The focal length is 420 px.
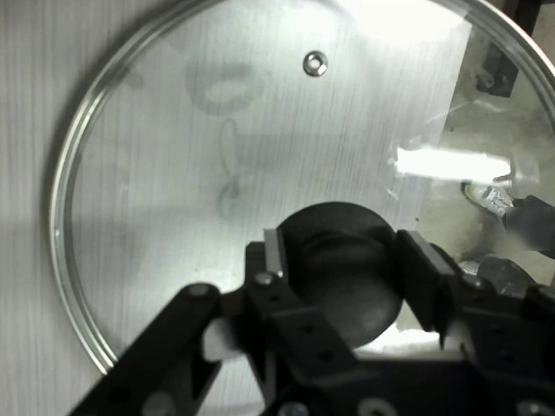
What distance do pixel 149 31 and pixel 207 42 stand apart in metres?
0.03

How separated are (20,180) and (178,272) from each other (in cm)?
8.8

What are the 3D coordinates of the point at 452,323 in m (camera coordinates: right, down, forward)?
(0.049, 0.032, 0.119)

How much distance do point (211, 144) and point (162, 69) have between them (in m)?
0.04

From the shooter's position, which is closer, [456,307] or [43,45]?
[456,307]

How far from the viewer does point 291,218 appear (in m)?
0.17

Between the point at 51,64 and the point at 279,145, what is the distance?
0.362 feet

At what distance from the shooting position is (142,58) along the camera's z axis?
0.19 metres

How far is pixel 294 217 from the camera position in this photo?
0.17 m

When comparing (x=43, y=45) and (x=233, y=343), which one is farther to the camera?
(x=43, y=45)

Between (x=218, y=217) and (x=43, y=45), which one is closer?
(x=43, y=45)

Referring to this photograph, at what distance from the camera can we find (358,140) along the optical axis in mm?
235

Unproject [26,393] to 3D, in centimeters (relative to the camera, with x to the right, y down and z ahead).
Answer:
(-13.4, 9.9, 22.1)

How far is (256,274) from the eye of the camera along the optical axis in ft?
0.42

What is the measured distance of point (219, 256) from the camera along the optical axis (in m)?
0.23

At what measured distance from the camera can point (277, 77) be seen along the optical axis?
0.21 meters

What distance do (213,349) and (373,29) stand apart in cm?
17.8

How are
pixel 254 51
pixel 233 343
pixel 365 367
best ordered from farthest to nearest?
pixel 254 51, pixel 233 343, pixel 365 367

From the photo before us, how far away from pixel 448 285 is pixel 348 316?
36mm

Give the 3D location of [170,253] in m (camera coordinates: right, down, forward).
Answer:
(-0.057, 0.024, 0.221)

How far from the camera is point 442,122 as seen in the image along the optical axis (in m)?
0.25

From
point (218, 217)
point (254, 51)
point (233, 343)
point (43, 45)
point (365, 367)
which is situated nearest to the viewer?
point (365, 367)

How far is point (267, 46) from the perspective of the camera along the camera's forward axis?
0.668 ft
